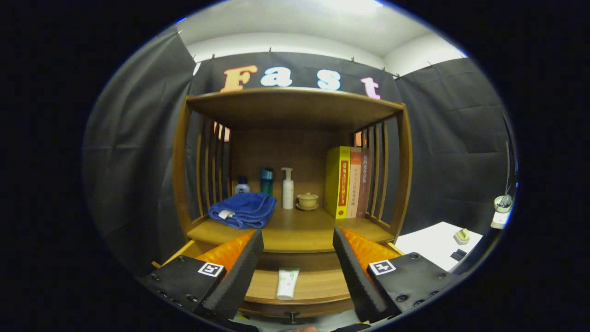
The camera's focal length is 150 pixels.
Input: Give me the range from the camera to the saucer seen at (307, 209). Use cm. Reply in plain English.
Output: Relative to the camera, the saucer seen at (307, 209) sits at a depth of 59.7 cm.
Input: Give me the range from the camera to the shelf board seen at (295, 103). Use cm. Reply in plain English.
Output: Relative to the camera, the shelf board seen at (295, 103) sits at a depth of 36.9 cm.
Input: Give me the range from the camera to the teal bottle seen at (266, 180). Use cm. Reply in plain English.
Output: Relative to the camera, the teal bottle seen at (266, 180) sits at a depth of 61.3 cm.
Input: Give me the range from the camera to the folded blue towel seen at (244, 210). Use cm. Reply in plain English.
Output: Relative to the camera, the folded blue towel seen at (244, 210) sits at a depth of 41.1 cm.
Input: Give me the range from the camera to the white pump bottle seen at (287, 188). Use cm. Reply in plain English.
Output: Relative to the camera, the white pump bottle seen at (287, 188) sits at a depth of 62.6 cm.
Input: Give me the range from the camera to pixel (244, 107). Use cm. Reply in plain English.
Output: Relative to the camera, pixel (244, 107) sits at a depth of 37.4 cm.
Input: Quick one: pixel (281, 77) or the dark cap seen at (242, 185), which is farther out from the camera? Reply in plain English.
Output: Between the dark cap seen at (242, 185) and pixel (281, 77), the greater distance from the camera belongs to pixel (281, 77).
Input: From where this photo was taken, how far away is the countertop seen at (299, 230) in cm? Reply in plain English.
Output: The countertop seen at (299, 230) appears at a camera distance of 41.0 cm.
